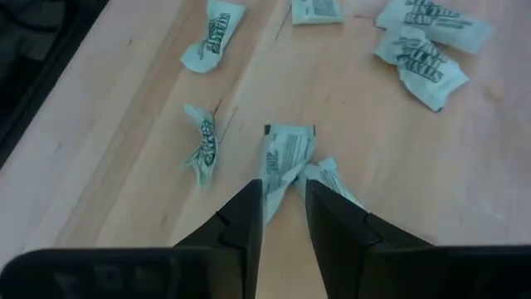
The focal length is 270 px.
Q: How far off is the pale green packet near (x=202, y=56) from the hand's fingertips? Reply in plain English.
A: 12.0 centimeters.
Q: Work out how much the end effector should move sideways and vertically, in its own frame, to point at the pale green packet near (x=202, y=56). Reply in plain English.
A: It's 5.2 centimeters to the left and 4.9 centimeters up.
